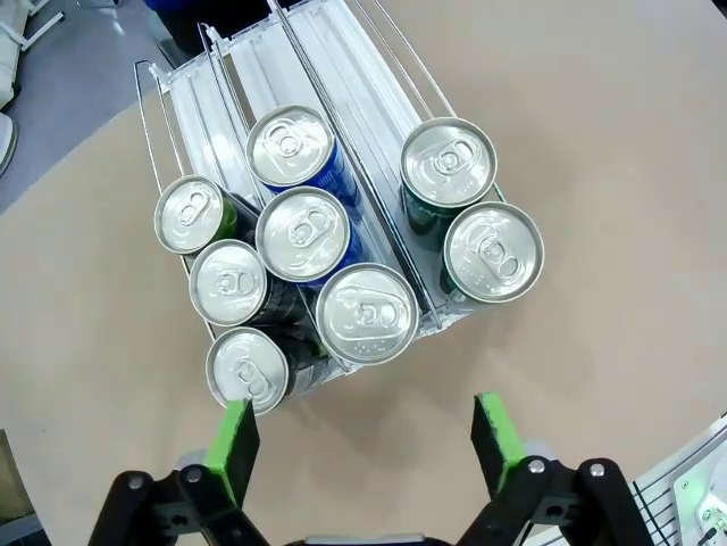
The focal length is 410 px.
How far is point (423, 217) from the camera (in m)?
0.240
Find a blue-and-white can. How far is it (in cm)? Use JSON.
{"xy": [307, 236], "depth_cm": 21.3}
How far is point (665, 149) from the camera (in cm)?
32.6
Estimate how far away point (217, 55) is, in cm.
39.1
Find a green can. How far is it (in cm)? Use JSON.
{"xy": [448, 165], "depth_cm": 20.7}
